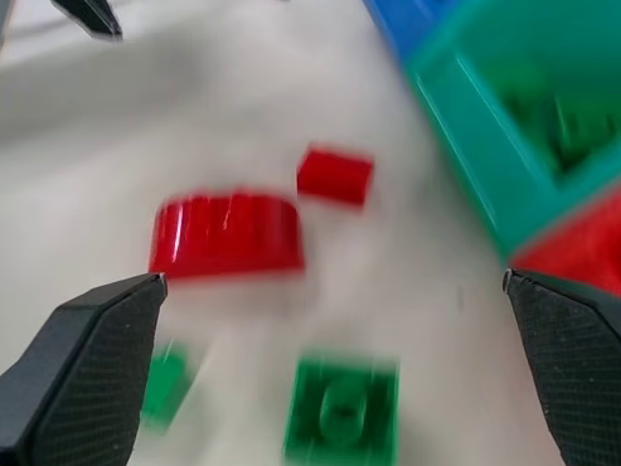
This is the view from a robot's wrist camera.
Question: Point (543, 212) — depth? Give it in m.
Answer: Around 0.166 m

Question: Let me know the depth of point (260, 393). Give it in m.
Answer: Around 0.172 m

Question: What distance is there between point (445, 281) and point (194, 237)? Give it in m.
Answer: Around 0.101 m

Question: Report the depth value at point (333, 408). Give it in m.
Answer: Around 0.146 m

